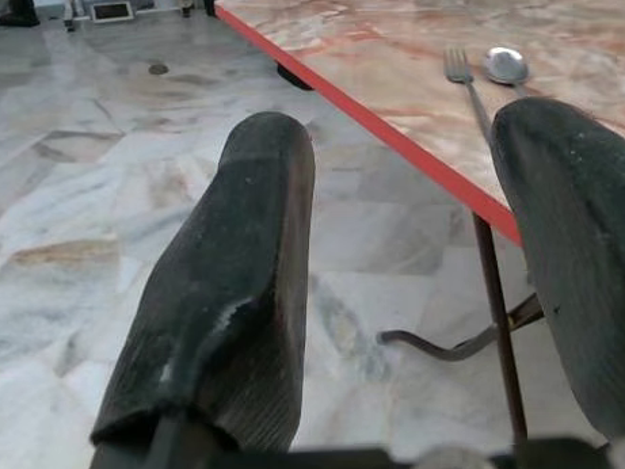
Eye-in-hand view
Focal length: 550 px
Set the gripper width for the spoon: how wide is it? Roughly is fine. Don't use digits. Forty millimetres
How far from the camera would you say the spoon is? Roughly is fine. Don't use digits. Four hundred eighty-two millimetres
The fork — depth? Roughly is fine. Don't use digits. Five hundred eight millimetres
